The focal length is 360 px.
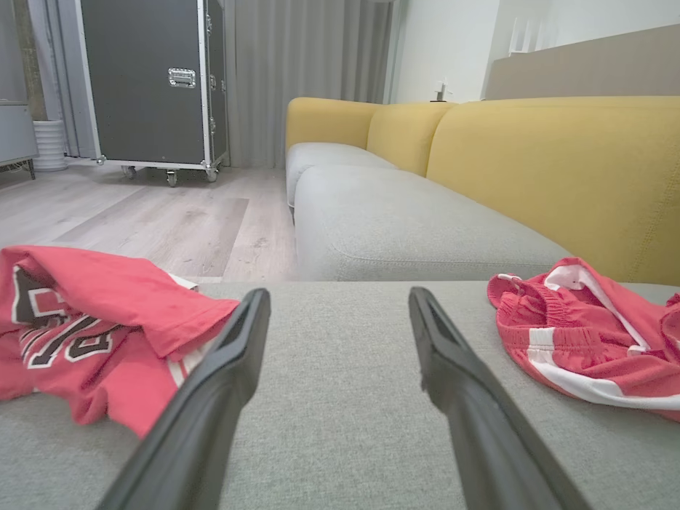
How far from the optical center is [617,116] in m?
0.758

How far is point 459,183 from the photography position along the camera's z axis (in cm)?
136.3

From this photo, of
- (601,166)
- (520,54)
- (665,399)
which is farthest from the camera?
(520,54)

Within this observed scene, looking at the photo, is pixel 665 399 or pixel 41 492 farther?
pixel 665 399

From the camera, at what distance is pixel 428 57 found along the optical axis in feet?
7.964

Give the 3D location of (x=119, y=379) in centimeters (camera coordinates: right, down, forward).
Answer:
(-12.1, 6.8, 18.8)

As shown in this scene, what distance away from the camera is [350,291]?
0.416 m

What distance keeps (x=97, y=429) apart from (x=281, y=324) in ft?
0.522

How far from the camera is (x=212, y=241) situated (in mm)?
1534

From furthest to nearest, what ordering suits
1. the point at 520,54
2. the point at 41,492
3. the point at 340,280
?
the point at 520,54 → the point at 340,280 → the point at 41,492

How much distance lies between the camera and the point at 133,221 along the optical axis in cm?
169.0

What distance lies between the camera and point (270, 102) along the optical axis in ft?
10.793

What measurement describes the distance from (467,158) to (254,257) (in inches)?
35.16

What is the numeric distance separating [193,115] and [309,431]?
245.5 cm

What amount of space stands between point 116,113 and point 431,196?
2.105m

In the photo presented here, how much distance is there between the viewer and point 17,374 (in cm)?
21.9

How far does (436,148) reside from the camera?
158.9 centimetres

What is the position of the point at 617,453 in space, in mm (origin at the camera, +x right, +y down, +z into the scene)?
(181, 129, 219)

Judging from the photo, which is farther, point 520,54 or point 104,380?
point 520,54

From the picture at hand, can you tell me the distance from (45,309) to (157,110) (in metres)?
2.404

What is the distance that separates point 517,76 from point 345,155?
898mm

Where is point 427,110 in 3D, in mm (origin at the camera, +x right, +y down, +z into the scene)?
(420, -694, 1735)

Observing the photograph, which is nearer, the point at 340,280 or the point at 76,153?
the point at 340,280
